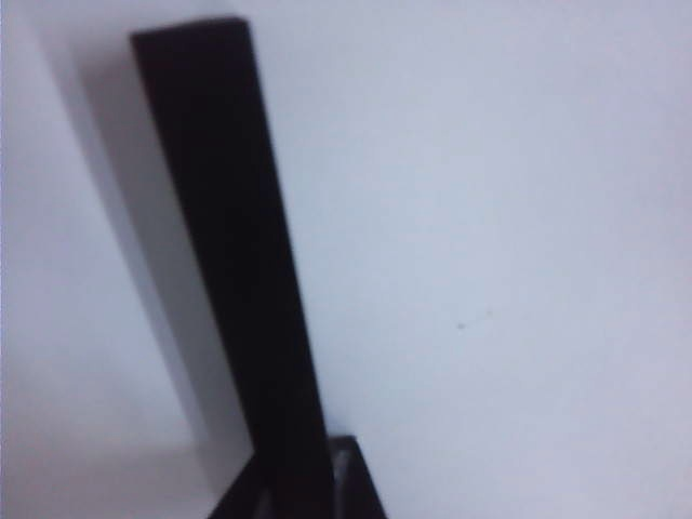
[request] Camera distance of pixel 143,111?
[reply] From the look of it, pixel 143,111 is 7.3 centimetres from the camera.
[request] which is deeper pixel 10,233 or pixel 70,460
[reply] Of pixel 10,233 and pixel 70,460, the camera is farther from pixel 70,460.
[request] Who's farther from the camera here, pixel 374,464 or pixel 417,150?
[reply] Of pixel 374,464 and pixel 417,150, the more remote from the camera is pixel 374,464.
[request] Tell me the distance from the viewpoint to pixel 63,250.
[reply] Pixel 63,250 lies at roughly 8.4 centimetres from the camera.
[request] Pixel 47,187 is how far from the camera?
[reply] Along the camera's viewing axis, pixel 47,187 is 7.8 centimetres out.
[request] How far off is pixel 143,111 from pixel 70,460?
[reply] The straight-line distance between pixel 70,460 and pixel 143,111 is 8.4 centimetres.
